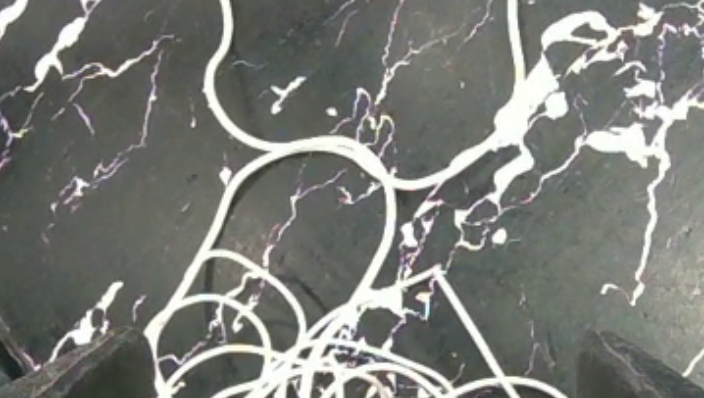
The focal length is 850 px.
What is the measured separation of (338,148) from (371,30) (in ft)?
0.139

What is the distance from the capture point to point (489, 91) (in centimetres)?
26.6

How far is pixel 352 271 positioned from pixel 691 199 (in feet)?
0.339

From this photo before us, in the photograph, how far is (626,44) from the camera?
0.253m

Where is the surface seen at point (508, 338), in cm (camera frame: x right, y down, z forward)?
(4.6, 4.0, 24.2)

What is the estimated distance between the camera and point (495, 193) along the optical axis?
256 millimetres

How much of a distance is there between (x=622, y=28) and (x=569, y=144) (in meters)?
0.039

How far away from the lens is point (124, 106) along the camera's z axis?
32.0 centimetres

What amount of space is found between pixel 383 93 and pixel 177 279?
0.093m

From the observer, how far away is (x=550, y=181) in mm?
250

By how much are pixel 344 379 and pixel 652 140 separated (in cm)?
11.6

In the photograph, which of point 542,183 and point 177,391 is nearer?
point 542,183

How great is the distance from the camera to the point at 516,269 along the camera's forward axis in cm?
24.7

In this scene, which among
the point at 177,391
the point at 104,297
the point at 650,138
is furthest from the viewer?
the point at 104,297

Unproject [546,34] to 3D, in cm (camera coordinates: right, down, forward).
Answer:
(6.0, -5.1, 26.4)

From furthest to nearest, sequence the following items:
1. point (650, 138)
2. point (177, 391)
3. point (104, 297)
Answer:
1. point (104, 297)
2. point (177, 391)
3. point (650, 138)

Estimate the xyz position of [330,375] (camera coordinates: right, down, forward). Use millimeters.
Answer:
(-6, 54, 260)

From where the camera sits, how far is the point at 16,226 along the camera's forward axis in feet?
1.064

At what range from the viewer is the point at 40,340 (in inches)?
12.04

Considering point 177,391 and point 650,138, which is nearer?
point 650,138

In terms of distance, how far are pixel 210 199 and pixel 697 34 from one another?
16.4 cm

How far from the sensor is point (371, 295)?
0.261 meters
